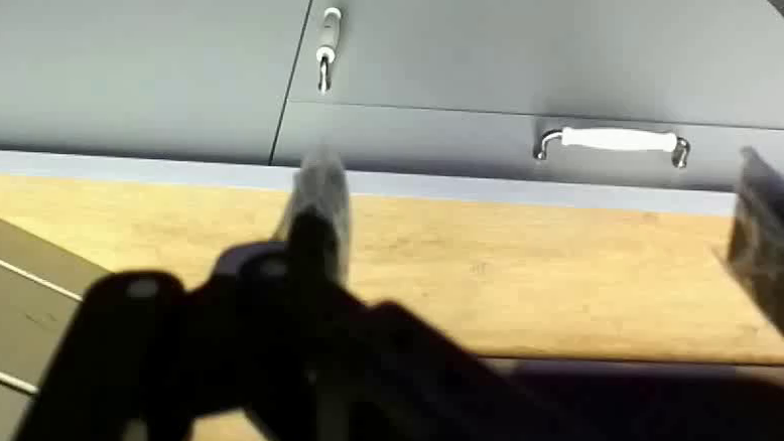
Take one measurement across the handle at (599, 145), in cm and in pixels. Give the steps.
Physical span ≈ 12.8 cm
Opposite edges: (538, 142), (690, 150)
Apparent span = √((690 - 538)² + (150 - 142)²) = 152 px
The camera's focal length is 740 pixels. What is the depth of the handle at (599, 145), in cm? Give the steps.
Depth = focal length · physical span / apparent span = 740 · 12.8 / 152 = 62.3 cm
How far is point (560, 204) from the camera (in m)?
0.56
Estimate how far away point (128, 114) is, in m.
0.64
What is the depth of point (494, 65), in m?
0.73
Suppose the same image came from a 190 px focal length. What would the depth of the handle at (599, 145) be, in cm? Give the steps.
Depth = focal length · physical span / apparent span = 190 · 12.8 / 152 = 16.0 cm
